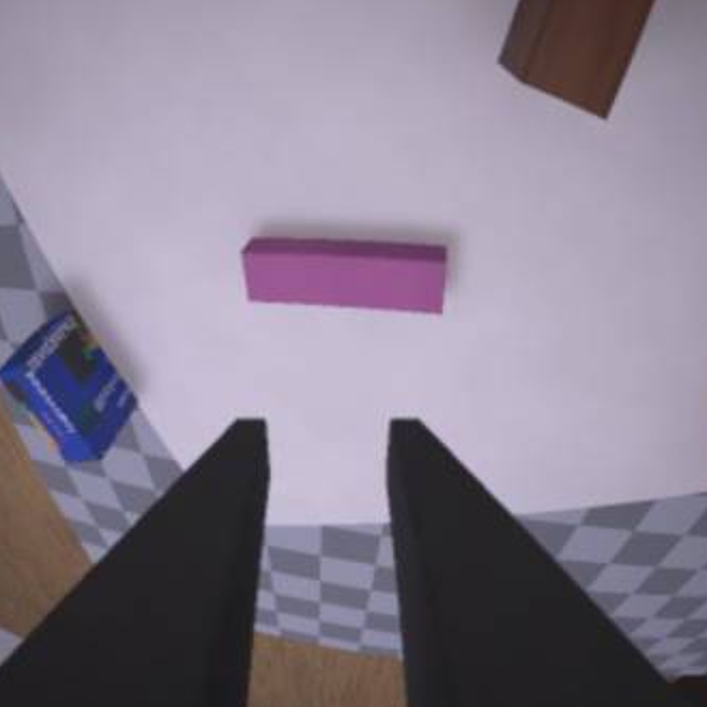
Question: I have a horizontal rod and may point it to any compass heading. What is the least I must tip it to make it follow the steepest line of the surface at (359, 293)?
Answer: ~0 deg.

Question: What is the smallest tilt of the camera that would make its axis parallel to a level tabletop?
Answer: ~52 deg.

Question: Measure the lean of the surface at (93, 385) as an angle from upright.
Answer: ~0 deg.

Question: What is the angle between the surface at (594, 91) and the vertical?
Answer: ~90 deg.

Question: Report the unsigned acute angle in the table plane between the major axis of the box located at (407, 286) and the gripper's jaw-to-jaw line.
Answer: ~3 deg.

